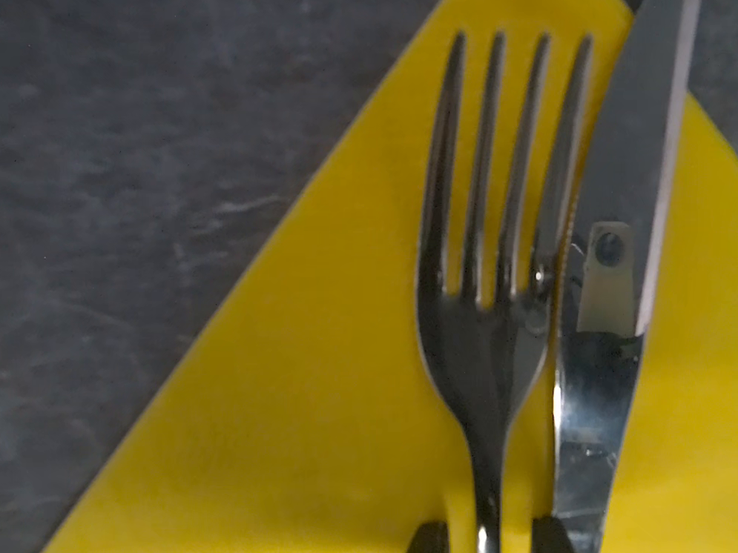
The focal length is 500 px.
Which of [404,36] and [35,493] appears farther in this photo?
[35,493]

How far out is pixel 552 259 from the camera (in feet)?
0.249

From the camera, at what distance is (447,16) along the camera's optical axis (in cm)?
6.6

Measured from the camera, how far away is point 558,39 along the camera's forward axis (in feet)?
0.215

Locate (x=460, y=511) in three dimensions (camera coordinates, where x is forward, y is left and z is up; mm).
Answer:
(94, -18, -42)

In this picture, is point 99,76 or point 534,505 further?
point 534,505

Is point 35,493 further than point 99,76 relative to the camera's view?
Yes

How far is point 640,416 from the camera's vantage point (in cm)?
8.8

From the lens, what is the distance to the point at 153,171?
76 mm

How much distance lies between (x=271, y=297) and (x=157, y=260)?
0.63 inches

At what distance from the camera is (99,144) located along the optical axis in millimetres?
74

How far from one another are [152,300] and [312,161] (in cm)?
3.1

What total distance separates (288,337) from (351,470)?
2.7 centimetres

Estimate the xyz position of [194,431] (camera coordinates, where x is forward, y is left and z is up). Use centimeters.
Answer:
(9.0, 2.7, -2.3)

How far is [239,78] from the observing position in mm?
71

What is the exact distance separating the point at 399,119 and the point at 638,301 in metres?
0.049

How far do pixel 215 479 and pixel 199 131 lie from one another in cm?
5.4

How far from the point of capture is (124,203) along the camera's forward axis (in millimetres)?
77

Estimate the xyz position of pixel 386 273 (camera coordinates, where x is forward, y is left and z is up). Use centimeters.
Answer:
(7.9, -0.3, 0.1)

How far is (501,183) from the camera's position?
7.3 centimetres

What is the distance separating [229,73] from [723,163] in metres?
0.075
